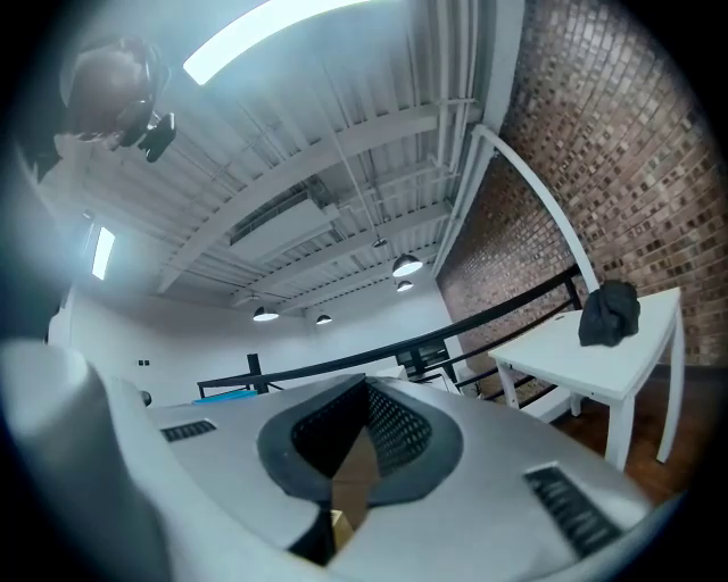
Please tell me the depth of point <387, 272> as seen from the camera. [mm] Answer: approximately 4972 millimetres
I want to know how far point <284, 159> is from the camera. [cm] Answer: approximately 153.3 centimetres
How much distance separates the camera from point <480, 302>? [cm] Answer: approximately 317.8 centimetres
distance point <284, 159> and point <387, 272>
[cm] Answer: approximately 388.6 centimetres
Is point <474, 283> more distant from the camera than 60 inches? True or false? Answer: true
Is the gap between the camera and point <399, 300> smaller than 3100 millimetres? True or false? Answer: false
